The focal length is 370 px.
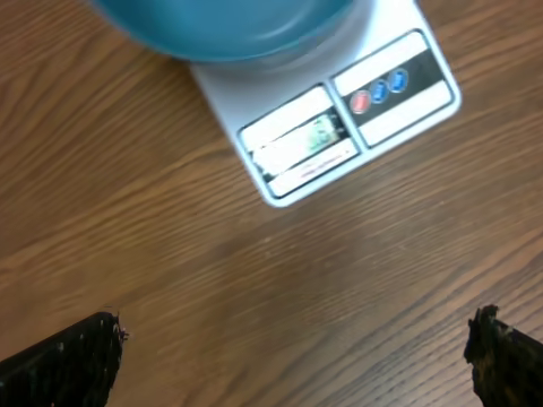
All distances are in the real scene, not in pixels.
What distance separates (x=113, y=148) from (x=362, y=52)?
19.7 centimetres

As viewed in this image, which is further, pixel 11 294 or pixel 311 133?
pixel 11 294

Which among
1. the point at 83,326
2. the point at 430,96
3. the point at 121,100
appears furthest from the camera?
the point at 121,100

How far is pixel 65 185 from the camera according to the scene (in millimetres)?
298

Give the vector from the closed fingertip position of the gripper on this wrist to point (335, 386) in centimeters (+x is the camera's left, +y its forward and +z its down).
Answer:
(-4.1, 17.5, 10.2)

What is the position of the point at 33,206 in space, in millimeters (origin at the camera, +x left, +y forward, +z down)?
(187, 303, 2)

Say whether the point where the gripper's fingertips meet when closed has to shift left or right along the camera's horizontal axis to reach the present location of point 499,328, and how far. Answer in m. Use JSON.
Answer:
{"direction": "right", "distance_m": 0.047}

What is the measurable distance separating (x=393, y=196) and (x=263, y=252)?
104mm

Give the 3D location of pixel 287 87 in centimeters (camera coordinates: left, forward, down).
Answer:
(-1.1, 24.8, -7.8)

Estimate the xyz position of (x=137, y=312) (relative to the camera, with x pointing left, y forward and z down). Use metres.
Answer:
(0.103, 0.292, 0.084)

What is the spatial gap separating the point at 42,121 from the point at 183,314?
0.615 ft

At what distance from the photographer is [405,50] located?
238mm

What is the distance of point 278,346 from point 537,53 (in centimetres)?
28.3

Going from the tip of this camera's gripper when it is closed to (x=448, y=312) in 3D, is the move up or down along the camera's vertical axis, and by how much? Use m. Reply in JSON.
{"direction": "down", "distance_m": 0.045}

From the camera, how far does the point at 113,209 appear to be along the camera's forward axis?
0.293 m

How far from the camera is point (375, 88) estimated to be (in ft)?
0.796

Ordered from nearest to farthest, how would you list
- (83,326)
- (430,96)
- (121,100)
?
(83,326), (430,96), (121,100)

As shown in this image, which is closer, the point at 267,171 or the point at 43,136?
the point at 267,171

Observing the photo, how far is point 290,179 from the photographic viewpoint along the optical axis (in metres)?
0.255

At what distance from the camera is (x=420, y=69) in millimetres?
238

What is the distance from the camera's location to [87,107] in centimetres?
29.4

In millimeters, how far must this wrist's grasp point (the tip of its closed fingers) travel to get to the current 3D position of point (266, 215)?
182

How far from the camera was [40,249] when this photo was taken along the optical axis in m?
0.303

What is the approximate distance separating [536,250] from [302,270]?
168 millimetres

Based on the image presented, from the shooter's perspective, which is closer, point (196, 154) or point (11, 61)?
point (196, 154)

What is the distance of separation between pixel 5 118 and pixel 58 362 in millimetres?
301

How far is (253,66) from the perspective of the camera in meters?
0.249
